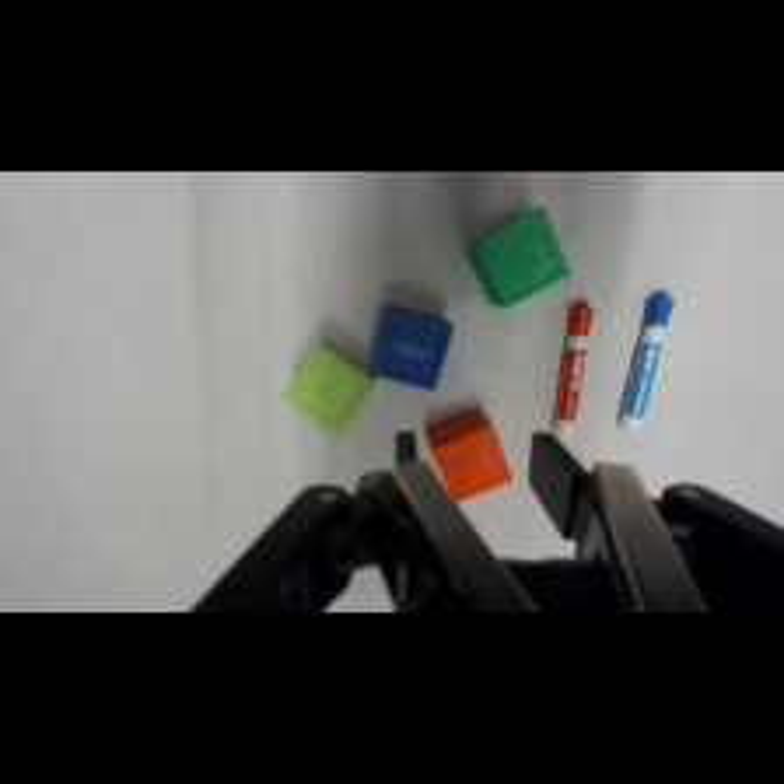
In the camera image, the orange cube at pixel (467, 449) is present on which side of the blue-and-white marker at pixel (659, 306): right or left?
left
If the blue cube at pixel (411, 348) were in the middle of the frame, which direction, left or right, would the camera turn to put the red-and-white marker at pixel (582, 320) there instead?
right
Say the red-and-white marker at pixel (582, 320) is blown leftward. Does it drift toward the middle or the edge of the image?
the middle
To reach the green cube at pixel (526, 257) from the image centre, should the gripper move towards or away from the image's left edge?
away from
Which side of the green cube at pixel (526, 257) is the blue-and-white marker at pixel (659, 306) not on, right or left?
left
